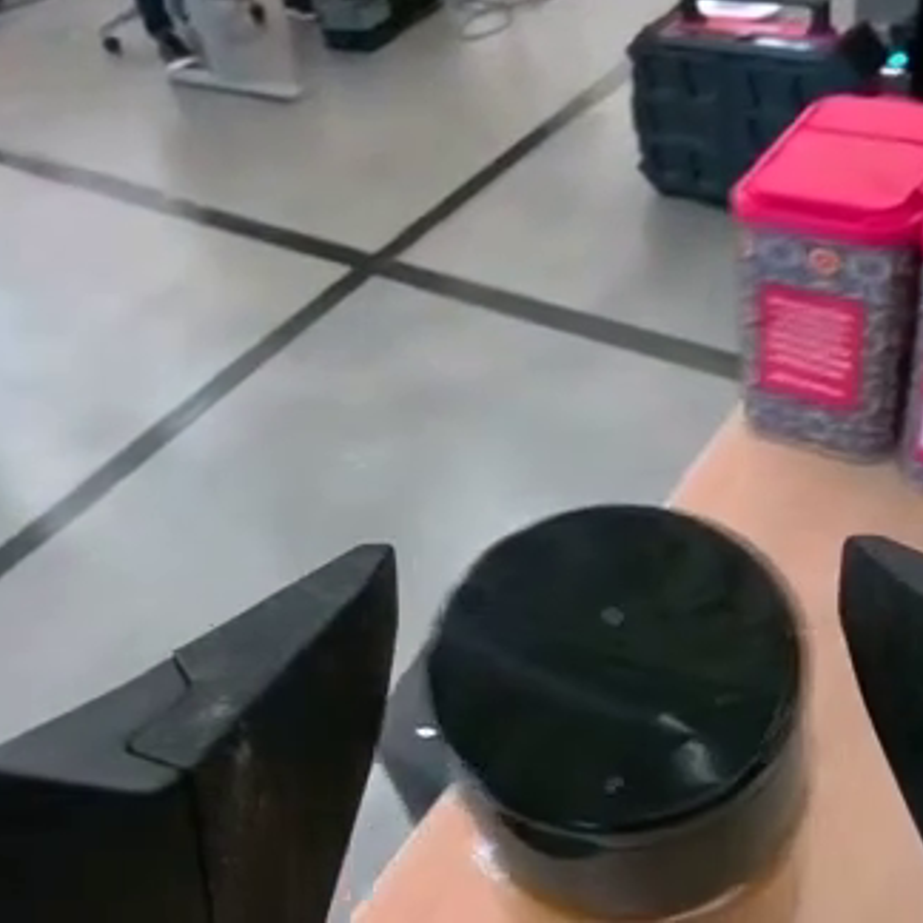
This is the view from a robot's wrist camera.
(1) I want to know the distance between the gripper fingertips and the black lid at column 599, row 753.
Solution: 0.8 inches, roughly.
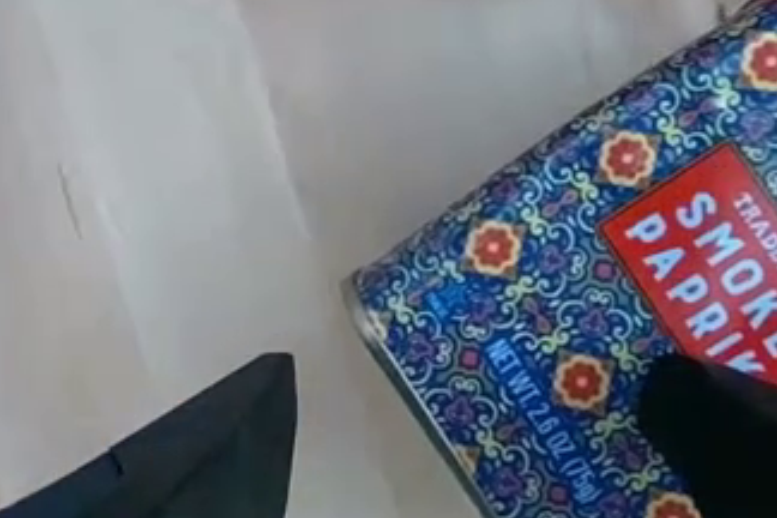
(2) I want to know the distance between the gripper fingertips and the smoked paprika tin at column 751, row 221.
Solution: 1.7 inches, roughly.
